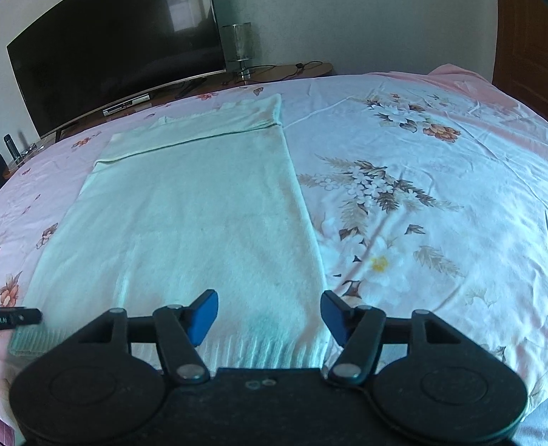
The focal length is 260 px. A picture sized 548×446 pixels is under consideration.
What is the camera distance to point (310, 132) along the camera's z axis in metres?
0.425

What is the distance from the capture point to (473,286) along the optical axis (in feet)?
0.609

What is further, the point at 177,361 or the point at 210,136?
the point at 210,136

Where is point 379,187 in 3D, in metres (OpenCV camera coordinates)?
(0.127, -0.044, 0.302)

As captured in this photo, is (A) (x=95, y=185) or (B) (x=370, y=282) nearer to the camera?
(B) (x=370, y=282)

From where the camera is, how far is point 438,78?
638mm

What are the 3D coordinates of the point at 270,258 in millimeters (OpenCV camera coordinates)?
(-3, 32, 236)

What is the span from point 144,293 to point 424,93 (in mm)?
761

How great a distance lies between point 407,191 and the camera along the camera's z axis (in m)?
0.291

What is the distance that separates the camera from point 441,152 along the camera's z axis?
1.156 feet

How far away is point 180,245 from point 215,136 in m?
0.253

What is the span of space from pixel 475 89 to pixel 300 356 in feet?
2.872

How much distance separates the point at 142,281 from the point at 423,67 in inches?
69.16

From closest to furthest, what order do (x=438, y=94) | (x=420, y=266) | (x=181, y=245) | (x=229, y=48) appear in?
(x=420, y=266) → (x=181, y=245) → (x=438, y=94) → (x=229, y=48)

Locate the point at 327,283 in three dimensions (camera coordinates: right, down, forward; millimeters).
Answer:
(45, 51, 214)

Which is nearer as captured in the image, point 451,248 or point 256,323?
point 256,323

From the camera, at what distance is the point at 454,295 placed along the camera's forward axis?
0.604ft

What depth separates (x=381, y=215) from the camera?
26.6 cm

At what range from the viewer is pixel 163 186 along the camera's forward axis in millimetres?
345

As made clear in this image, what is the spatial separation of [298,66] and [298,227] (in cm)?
116.3

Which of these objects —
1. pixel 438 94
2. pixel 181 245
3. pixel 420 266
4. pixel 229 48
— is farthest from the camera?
pixel 229 48

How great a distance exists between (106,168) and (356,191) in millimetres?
442

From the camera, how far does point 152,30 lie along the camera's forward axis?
2.803 ft
